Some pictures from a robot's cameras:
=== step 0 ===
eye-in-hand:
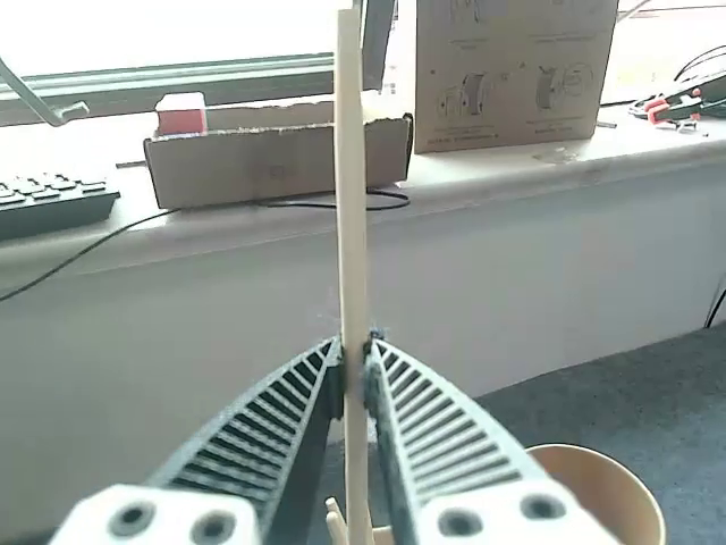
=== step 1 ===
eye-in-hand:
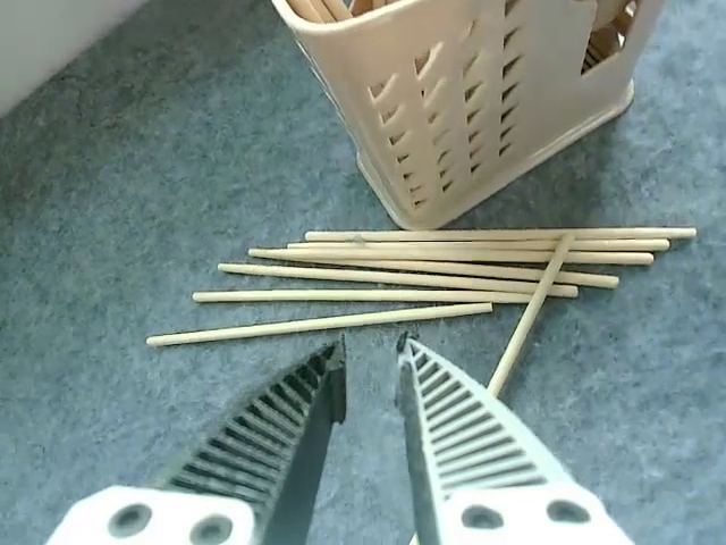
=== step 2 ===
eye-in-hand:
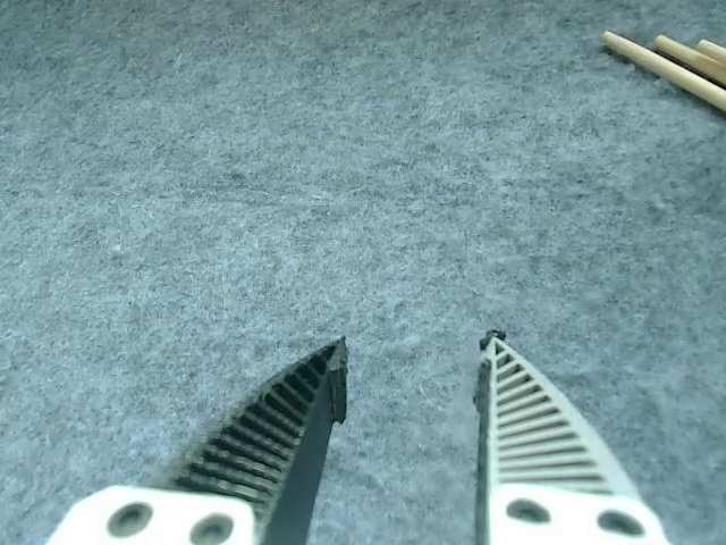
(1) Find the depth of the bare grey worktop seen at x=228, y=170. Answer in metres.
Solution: 0.225
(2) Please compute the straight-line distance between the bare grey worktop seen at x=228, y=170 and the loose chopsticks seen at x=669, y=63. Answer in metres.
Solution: 0.181
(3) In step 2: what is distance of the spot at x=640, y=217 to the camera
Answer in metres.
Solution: 0.175
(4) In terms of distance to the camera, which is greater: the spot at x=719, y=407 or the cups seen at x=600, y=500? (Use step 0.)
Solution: spot at x=719, y=407
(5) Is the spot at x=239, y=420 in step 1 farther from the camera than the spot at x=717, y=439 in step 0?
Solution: No
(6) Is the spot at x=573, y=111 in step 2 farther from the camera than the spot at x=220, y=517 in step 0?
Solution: Yes
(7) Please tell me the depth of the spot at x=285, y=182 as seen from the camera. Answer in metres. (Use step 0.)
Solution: 0.357
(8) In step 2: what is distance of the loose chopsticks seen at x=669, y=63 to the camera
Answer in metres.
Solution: 0.194
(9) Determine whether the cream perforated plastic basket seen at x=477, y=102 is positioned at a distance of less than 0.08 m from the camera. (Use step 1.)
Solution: No
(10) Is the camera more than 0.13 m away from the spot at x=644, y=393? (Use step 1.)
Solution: Yes
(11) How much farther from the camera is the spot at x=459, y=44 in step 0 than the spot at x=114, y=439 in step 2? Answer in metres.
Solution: 0.238
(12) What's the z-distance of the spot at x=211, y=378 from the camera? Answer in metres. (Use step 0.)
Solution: 0.442
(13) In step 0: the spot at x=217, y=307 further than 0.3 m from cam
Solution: Yes
